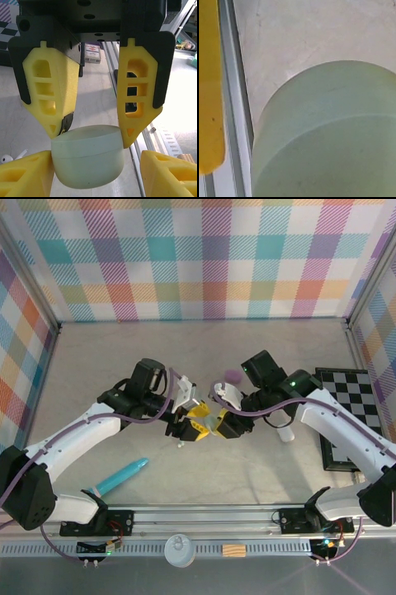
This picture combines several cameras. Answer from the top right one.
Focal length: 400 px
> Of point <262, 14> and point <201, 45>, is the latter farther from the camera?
No
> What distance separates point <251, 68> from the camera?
Approximately 379 mm
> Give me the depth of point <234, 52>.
Approximately 388 mm
